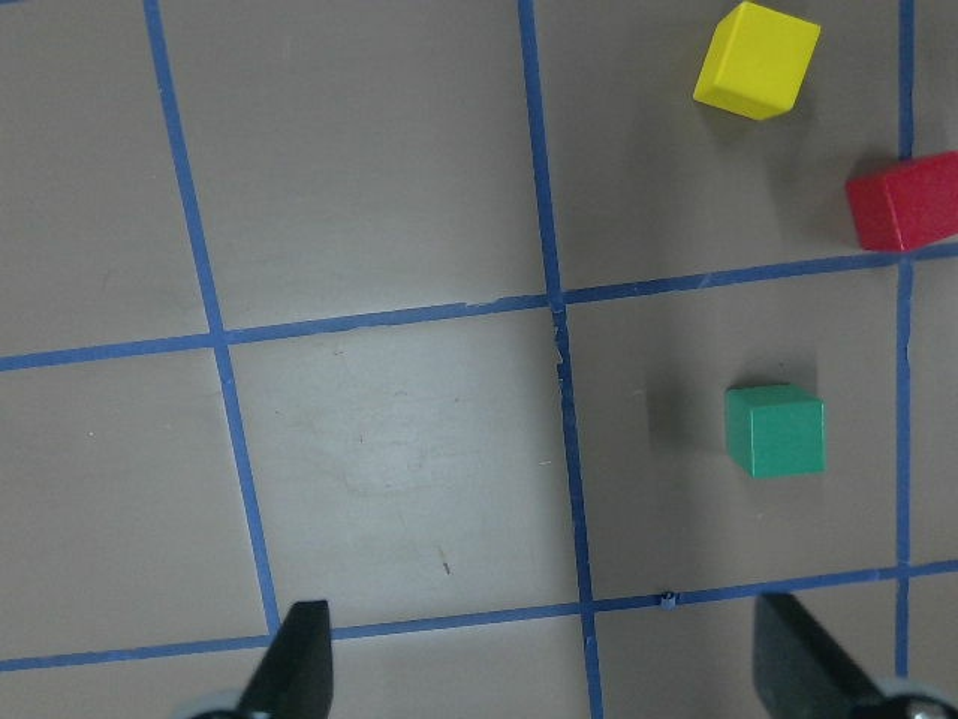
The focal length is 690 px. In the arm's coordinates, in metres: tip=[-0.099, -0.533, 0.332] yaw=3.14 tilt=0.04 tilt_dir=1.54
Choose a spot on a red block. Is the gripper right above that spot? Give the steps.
Red block: pixel (906, 202)
Spot straight below the gripper: (504, 367)
Error right in the image ≈ 0.246 m
Error up in the image ≈ 0.105 m
Image right, in the arm's axes = (cos(yaw), sin(yaw)) = (cos(3.14), sin(3.14)) = (-1.000, 0.002)
Image up, in the arm's axes = (-sin(yaw), cos(yaw)) = (-0.002, -1.000)
Move = error right · image right + error up · image up = 0.246 · (-1.000, 0.002) + 0.105 · (-0.002, -1.000) = (-0.246, -0.105) m
New position = tip + move = (-0.099, -0.533) + (-0.246, -0.105) = (-0.345, -0.638) m
Distance to move = √((-0.246)² + (-0.105)²) = 0.267 m
Lined up (within 0.02 m)? 0.267 ≥ 0.02, so no
